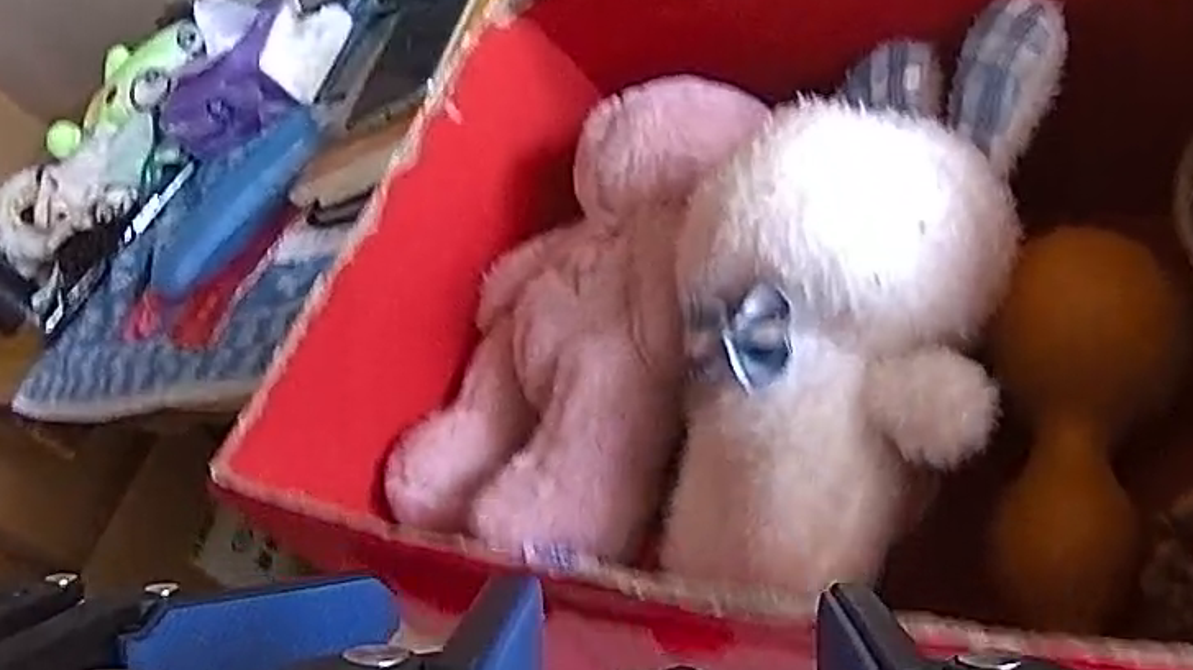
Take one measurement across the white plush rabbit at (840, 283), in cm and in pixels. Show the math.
Actual size ≈ 7.3 cm
Endpoints: (678, 253), (993, 312)
Size in pixels = √((993 - 678)² + (312 - 253)²) = 320 px
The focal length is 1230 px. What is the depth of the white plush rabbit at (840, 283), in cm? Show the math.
Distance from the camera = focal length · actual size / size in pixels = 1230 · 7.3 / 320 = 28.1 cm
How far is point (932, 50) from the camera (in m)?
0.328
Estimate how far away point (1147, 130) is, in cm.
32.1
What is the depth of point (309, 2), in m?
0.847
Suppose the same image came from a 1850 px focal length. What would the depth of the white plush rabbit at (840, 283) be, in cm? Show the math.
Distance from the camera = focal length · actual size / size in pixels = 1850 · 7.3 / 320 = 42.2 cm
